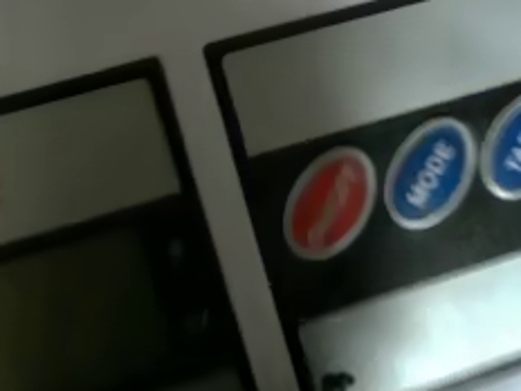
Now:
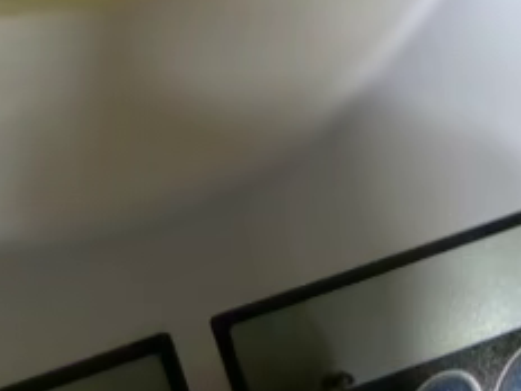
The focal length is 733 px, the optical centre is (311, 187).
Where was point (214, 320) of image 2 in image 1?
[207, 48]
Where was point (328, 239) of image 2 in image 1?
out of view
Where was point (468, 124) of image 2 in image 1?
out of view
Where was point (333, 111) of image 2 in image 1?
out of view
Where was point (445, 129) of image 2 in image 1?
out of view
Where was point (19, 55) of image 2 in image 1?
out of view
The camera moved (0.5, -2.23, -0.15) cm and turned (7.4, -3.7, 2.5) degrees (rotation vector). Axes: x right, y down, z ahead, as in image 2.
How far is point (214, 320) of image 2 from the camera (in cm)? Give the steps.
Match in image 1: (207, 48)
Lens distortion: small
Without the rotation = (207, 48) rotated by (-7.4, 3.7, -2.5) degrees = (252, 148)
Disparity in y = 148 - 320 = -172 px
Pixels from centre = 148 - 187 = -39 px
Depth = (focal length × move down - pixels from centre × move ahead) / disparity = (733 × (-2.23) - (-39) × (-0.15)) / (-172) = (-1634.59 - 5.85) / (-172) = -1640.44 / (-172) = 9.5 cm
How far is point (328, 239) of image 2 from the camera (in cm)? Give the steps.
Match in image 1: out of view, so can't triangulate
Depth ≈ 9.8 cm
